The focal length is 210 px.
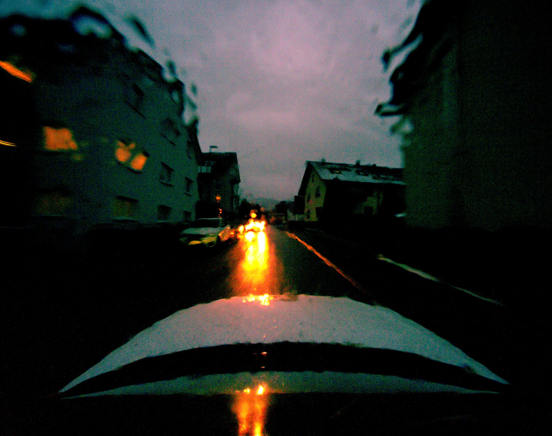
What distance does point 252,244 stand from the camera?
1216cm

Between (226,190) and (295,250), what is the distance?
92.5ft

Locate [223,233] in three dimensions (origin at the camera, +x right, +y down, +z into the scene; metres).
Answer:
(-3.01, 0.91, 11.10)

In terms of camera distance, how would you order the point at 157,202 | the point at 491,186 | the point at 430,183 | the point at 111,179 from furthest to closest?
the point at 157,202, the point at 111,179, the point at 430,183, the point at 491,186

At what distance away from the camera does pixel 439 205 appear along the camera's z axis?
6.60 m

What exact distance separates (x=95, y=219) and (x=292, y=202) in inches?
2585

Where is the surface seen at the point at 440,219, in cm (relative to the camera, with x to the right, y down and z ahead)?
(511, 9, 659)

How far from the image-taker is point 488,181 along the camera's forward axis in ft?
16.5

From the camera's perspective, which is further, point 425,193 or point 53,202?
point 53,202

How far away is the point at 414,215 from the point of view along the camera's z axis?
790cm

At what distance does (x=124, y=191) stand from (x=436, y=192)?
1256 centimetres

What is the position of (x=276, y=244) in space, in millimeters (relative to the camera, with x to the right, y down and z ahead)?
(-171, 1659, 12348)

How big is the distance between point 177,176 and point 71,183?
6.82 m

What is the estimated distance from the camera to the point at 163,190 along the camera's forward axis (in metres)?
12.8

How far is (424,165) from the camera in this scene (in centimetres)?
733

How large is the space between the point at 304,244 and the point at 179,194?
31.8ft

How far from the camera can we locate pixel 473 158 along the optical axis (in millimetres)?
5415

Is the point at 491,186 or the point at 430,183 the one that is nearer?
the point at 491,186

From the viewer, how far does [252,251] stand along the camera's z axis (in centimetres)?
970

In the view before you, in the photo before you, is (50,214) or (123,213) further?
(123,213)

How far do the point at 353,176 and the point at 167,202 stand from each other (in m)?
24.4

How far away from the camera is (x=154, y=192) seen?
11936 mm

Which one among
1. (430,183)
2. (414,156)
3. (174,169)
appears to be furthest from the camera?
(174,169)
